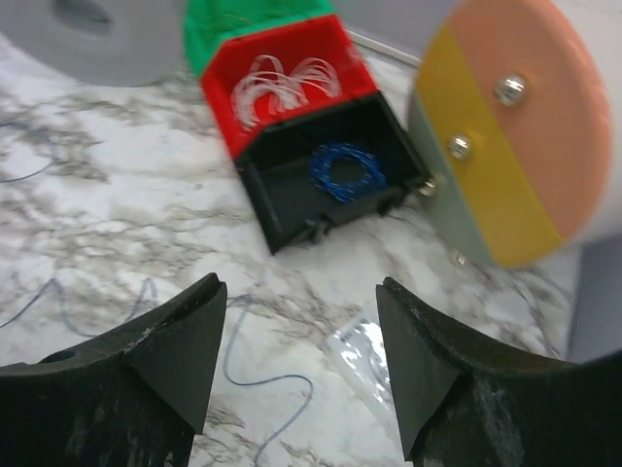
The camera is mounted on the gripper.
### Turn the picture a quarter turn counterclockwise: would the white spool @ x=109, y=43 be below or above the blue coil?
below

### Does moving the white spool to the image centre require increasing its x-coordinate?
yes

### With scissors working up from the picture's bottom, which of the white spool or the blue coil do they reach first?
the blue coil

